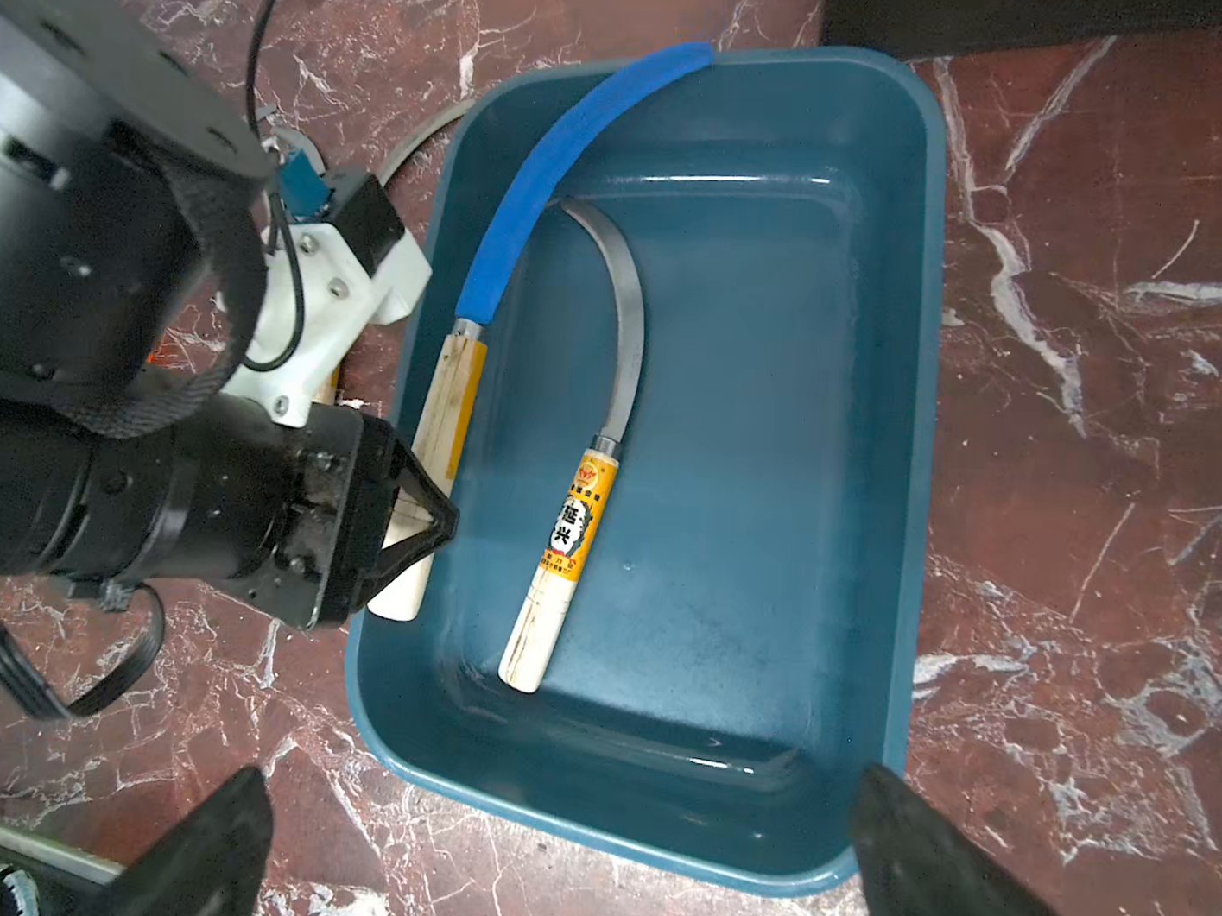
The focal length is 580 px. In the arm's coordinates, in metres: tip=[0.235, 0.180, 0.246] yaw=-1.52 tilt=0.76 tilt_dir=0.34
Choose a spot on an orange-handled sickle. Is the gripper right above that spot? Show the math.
Orange-handled sickle: pixel (533, 639)
Where the gripper would land: (672, 679)
Gap right in the image ≈ -0.071 m
Gap up in the image ≈ 0.019 m
Image right, in the arm's axes = (cos(yaw), sin(yaw)) = (cos(-1.52), sin(-1.52)) = (0.051, -0.999)
Image up, in the arm's axes = (-sin(yaw), cos(yaw)) = (0.999, 0.051)
Move = gap right × image right + gap up × image up = -0.071 × (0.051, -0.999) + 0.019 × (0.999, 0.051) = (0.015, 0.072) m
Target = tip + move = (0.235, 0.180) + (0.015, 0.072) = (0.250, 0.252) m
Length of the move = √(0.015² + 0.072²) = 0.074 m
Lined up (within 0.02 m)? 0.074 ≥ 0.02, so no
